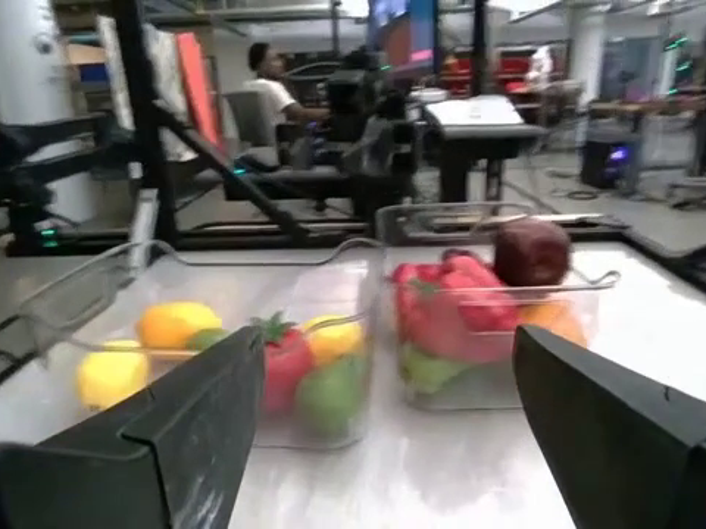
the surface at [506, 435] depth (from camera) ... 34.3 centimeters
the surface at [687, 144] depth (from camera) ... 435.4 centimeters
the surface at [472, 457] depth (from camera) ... 32.2 centimeters
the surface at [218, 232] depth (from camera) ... 84.6 centimeters
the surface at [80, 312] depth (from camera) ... 57.1 centimeters
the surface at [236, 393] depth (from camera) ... 8.6 centimeters
